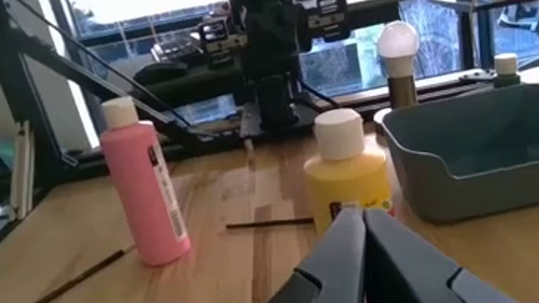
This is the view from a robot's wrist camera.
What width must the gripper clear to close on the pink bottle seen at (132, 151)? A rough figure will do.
5 centimetres
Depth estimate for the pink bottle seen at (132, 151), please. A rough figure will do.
43 centimetres
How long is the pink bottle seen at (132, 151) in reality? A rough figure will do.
16 centimetres
